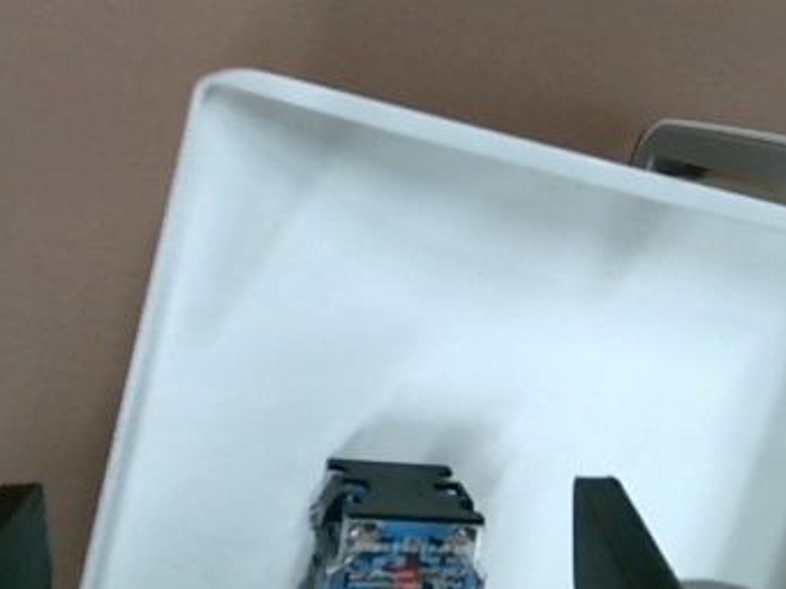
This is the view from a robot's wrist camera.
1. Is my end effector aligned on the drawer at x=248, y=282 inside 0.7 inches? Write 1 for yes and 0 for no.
0
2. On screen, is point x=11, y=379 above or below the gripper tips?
above
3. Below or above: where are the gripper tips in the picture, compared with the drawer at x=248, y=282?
below
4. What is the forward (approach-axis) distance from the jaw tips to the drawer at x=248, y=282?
2.1 inches
